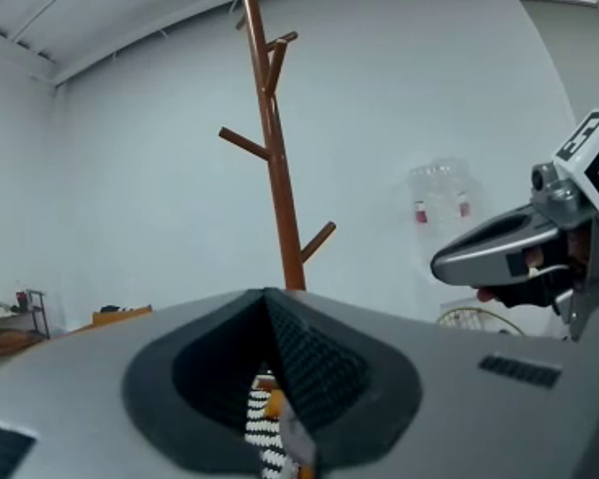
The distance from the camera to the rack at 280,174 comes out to 1.2 feet.
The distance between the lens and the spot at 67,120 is 4.8 feet.
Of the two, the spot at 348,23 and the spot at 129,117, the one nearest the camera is the spot at 348,23.
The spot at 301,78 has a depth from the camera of 4.0 feet.
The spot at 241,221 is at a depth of 4.4 feet.
